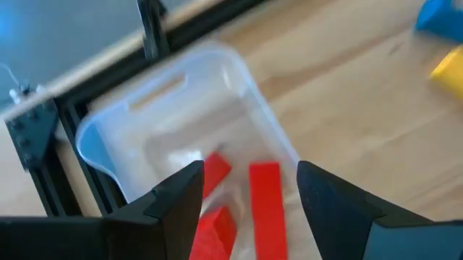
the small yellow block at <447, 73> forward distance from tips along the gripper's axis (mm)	121
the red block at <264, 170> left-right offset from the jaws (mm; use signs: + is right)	19
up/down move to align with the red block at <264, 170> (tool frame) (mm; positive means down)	53
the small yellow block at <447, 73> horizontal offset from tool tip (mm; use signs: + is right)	185
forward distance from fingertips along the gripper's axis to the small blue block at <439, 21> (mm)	138
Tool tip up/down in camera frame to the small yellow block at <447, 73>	up
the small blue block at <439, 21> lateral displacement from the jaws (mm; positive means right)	178
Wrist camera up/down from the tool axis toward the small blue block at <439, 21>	up
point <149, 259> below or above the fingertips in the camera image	below
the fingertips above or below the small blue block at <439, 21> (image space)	below
